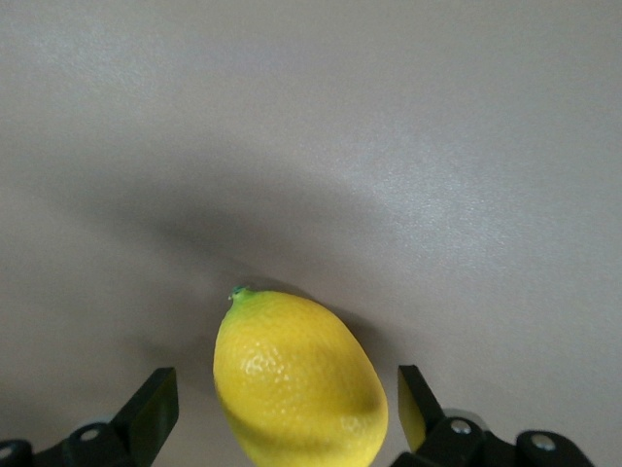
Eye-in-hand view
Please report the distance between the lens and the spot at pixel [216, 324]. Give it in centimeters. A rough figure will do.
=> 20 centimeters
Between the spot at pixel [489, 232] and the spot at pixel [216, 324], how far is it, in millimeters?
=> 145 millimeters
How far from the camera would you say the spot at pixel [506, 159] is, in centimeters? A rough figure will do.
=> 18 centimeters
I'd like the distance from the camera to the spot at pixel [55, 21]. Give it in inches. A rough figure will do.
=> 7 inches
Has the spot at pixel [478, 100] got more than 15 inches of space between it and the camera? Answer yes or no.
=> no
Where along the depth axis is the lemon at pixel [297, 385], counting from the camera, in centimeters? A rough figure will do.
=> 14 centimeters
